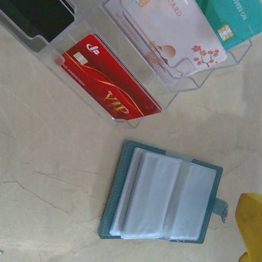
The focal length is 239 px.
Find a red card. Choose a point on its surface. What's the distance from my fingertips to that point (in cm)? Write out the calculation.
Where the fingertips would meet: pixel (116, 207), depth ≈ 9.3 cm
Red card: pixel (108, 86), depth ≈ 20.2 cm
Ahead = object depth - fingertip depth = 20.2 - 9.3 = 10.9 cm
Right of the fingertips ≈ -0.5 cm
Down from the fingertips ≈ -6.1 cm
Distance = √(ahead² + right² + down²) = √(10.9² + (-0.5)² + (-6.1)²) = 12.5 cm
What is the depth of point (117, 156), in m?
0.248
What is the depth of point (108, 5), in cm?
17.1
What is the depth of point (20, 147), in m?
0.199
